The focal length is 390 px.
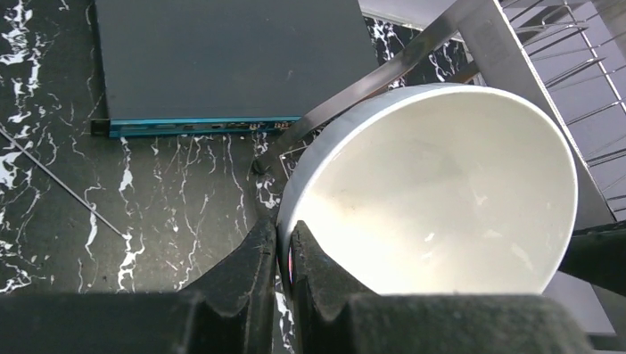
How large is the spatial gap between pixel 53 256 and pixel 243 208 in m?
0.228

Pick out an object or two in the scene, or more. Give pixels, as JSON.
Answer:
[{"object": "shiny steel wire dish rack", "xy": [524, 60]}]

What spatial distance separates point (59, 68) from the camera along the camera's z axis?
1.505ft

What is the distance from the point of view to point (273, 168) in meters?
0.563

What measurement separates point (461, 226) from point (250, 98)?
0.402 metres

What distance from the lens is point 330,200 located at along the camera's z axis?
0.176 m

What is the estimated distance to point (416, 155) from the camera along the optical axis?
0.180 meters

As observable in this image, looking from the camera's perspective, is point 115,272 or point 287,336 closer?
point 115,272

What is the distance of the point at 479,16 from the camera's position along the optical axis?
26.5cm

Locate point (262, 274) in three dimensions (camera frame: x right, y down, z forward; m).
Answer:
(-0.012, 0.023, 0.091)

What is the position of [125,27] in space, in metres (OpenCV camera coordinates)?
(-0.238, -0.190, 0.472)

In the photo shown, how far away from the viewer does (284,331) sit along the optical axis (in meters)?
0.495

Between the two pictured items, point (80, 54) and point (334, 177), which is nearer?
point (334, 177)

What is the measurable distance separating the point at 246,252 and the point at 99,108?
1.491 feet

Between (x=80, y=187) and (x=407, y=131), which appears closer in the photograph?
(x=407, y=131)

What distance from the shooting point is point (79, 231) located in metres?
0.415

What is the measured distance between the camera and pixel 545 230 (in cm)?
16.6

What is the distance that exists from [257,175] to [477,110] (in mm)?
420
